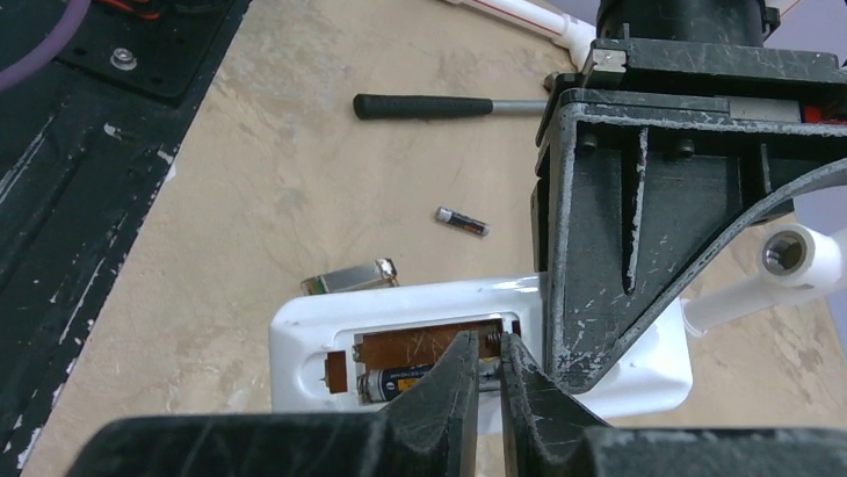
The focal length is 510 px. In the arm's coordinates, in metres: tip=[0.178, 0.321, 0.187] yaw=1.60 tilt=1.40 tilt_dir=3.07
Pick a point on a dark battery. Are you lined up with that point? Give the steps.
Dark battery: pixel (383, 383)
Going straight down, the gripper lands at: (344, 450)
Error right in the picture ≈ -0.024 m (as if seen from straight overhead; perspective puts the point's pixel right of the landing spot)
Error up in the picture ≈ -0.008 m (as if seen from straight overhead; perspective puts the point's pixel above the landing spot)
Picture right, in the arm's axes = (cos(yaw), sin(yaw)) = (cos(1.60), sin(1.60)) = (-0.029, 1.000)
Picture up, in the arm's axes = (-sin(yaw), cos(yaw)) = (-1.000, -0.029)
Move = error right × picture right + error up × picture up = -0.024 × (-0.029, 1.000) + (-0.008) × (-1.000, -0.029) = (0.009, -0.024) m
Goal = tip + move = (0.178, 0.321) + (0.009, -0.024) = (0.187, 0.297) m
Length of the move = √(0.009² + (-0.024)²) = 0.026 m
Lined up (within 0.02 m)? 0.026 ≥ 0.02, so no
